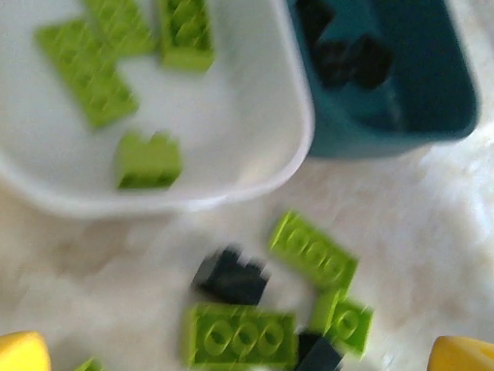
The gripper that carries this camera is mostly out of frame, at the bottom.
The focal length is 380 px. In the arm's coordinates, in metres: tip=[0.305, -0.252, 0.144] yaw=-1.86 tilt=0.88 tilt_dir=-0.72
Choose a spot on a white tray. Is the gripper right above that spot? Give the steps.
White tray: at (77, 210)
Spot straight below the gripper: (129, 348)
Error right in the picture ≈ -0.038 m
Error up in the picture ≈ 0.052 m
Picture right, in the arm's axes = (cos(yaw), sin(yaw)) = (cos(-1.86), sin(-1.86)) = (-0.285, -0.958)
Picture up, in the arm's axes = (-sin(yaw), cos(yaw)) = (0.958, -0.285)
Move = error right * picture right + error up * picture up = -0.038 * (-0.285, -0.958) + 0.052 * (0.958, -0.285) = (0.061, 0.022) m
Target = tip + move = (0.305, -0.252) + (0.061, 0.022) = (0.366, -0.230) m
Length of the move = sqrt(0.061^2 + 0.022^2) = 0.065 m
Lined up (within 0.02 m)? 0.065 >= 0.02, so no
